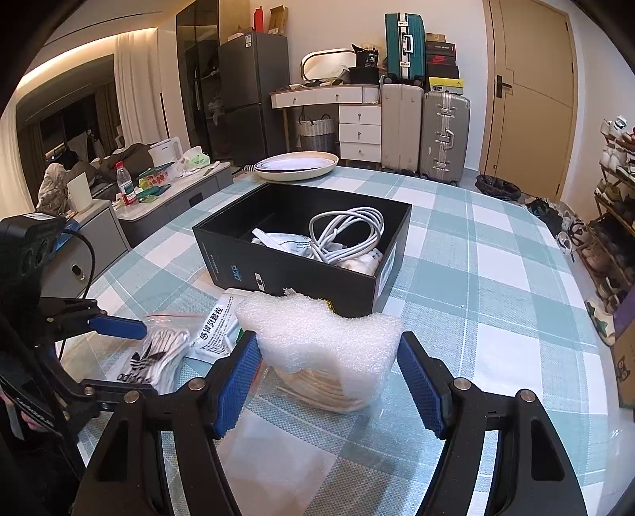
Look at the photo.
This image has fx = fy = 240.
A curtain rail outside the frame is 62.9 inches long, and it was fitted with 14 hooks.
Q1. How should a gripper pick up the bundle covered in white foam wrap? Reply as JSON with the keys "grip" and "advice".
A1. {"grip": "gentle, from both sides", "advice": "Close slowly so the soft wrap is not crushed or pulled off, then lift straight up."}

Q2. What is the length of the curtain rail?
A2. The curtain rail is 62.9 inches long.

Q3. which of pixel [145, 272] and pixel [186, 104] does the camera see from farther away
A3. pixel [186, 104]

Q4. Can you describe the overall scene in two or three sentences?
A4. A table with a checked cloth stands in a home interior, holding an open box of cables and some wrapped or bagged items. Behind it are suitcases, a small white desk with drawers and a dark fridge, with shoes on a rack to the right. A black gripper with blue pads reaches in from the front.

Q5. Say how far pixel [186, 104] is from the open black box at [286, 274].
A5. 129.0 inches

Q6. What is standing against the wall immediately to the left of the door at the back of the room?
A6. It is a group of suitcases with some boxes stacked on top.

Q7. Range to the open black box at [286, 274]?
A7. 6.9 inches

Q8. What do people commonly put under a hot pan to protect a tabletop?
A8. A trivet or heatproof mat

